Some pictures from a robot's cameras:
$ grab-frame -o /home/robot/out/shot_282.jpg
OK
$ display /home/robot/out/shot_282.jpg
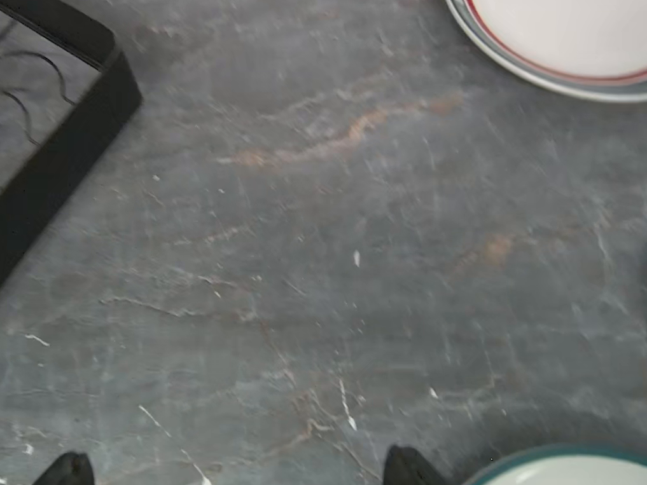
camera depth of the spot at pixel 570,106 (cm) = 32.5
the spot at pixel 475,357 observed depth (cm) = 26.8
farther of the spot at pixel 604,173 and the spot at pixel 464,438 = spot at pixel 604,173
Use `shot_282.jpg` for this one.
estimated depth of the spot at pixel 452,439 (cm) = 25.4
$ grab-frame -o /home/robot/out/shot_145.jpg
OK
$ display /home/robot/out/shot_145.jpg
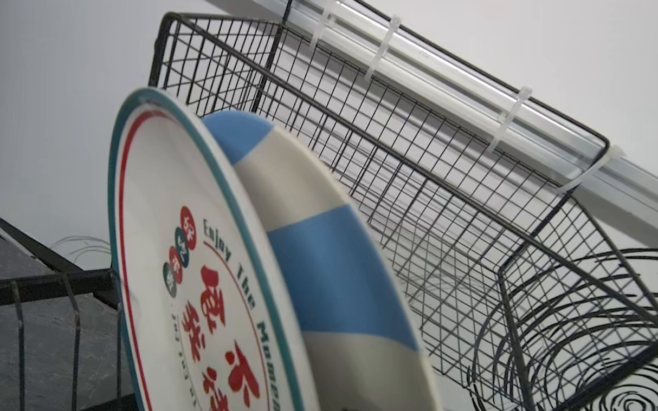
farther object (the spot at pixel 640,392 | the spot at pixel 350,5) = spot at pixel 640,392
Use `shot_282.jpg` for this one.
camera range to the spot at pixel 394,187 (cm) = 29.4
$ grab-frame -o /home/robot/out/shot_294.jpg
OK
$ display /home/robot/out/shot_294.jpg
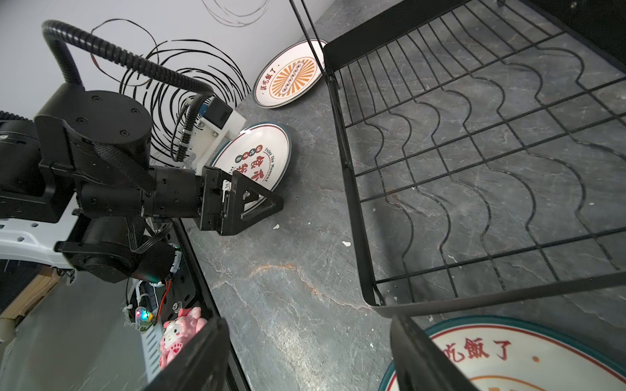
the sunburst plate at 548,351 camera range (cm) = 18.6
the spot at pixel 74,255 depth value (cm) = 29.1
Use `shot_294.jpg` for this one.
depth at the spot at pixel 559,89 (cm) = 26.1
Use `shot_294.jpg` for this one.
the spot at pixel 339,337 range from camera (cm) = 25.7
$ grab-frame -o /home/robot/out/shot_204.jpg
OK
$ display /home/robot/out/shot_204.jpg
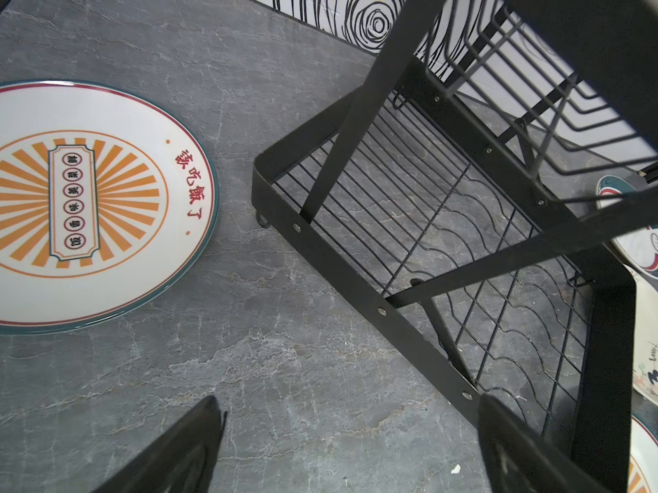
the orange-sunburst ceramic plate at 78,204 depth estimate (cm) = 24.2
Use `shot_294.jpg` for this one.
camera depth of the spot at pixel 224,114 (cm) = 29.1
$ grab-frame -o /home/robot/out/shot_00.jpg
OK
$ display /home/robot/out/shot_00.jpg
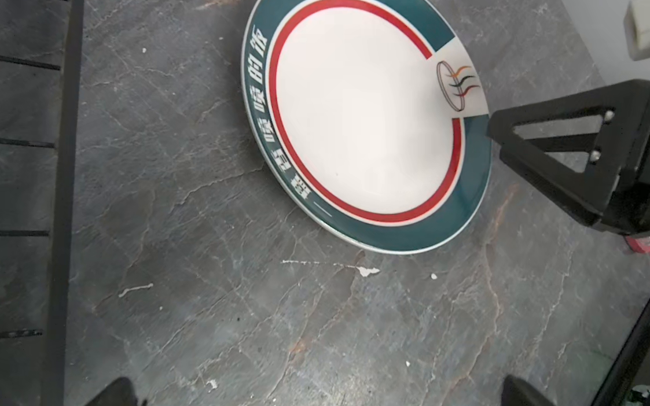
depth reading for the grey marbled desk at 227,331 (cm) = 20.7
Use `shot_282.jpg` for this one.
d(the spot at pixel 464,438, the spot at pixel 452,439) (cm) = 0.6
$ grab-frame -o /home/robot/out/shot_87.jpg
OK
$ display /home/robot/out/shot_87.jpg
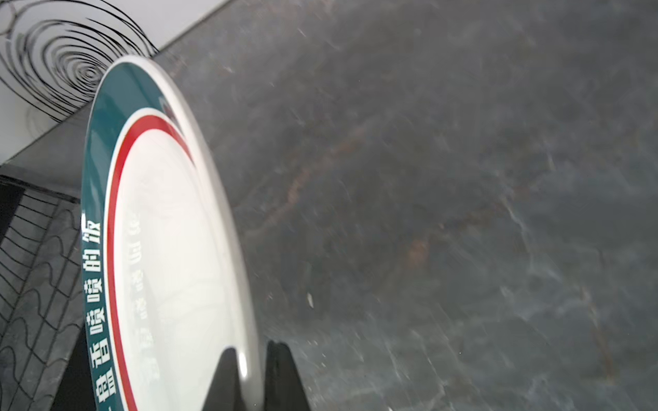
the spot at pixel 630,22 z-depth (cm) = 24.7
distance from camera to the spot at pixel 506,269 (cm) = 24.0
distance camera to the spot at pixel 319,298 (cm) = 28.0
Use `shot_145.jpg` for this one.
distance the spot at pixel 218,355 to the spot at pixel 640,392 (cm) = 45.0
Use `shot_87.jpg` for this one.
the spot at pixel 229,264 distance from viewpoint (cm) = 7.8
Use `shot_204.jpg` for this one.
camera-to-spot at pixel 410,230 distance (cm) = 32.9
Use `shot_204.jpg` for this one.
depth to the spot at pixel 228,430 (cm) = 21.6
